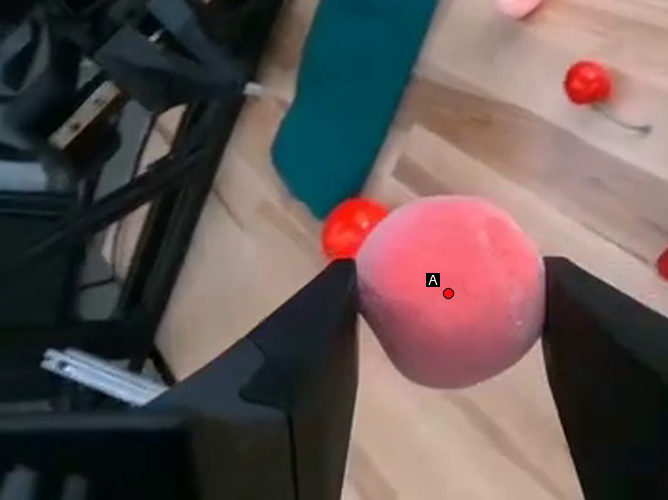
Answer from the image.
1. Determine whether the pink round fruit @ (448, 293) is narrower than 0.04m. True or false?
true
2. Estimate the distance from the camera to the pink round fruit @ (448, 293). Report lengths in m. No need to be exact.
0.09m
